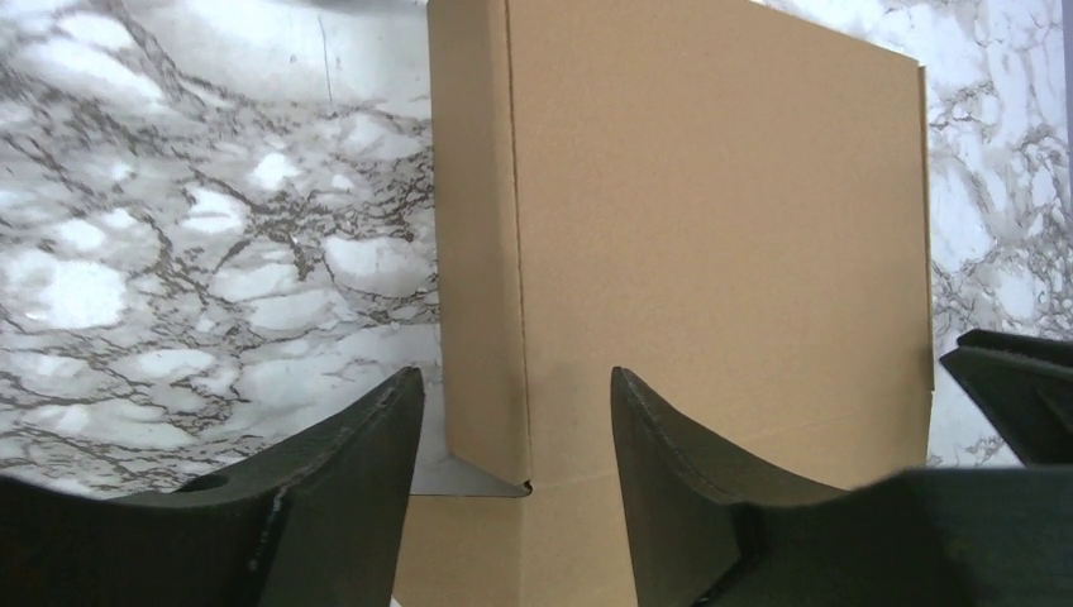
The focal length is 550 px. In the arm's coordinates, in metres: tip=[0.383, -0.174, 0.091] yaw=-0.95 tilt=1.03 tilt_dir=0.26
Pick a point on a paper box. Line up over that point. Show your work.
Paper box: pixel (680, 144)
Going straight down, the gripper lands at: (420, 368)
Error right in the picture: about 0.077 m
Error up in the picture: about 0.084 m
Picture right, in the arm's axes = (cos(yaw), sin(yaw)) = (cos(-0.95), sin(-0.95)) = (0.582, -0.813)
Picture up, in the arm's axes = (-sin(yaw), cos(yaw)) = (0.813, 0.582)
Move = error right * picture right + error up * picture up = 0.077 * (0.582, -0.813) + 0.084 * (0.813, 0.582) = (0.113, -0.014) m
New position = tip + move = (0.383, -0.174) + (0.113, -0.014) = (0.496, -0.188) m
Distance to move = sqrt(0.113^2 + (-0.014)^2) = 0.114 m
Lined up before the move (within 0.02 m)? 0.114 >= 0.02, so no
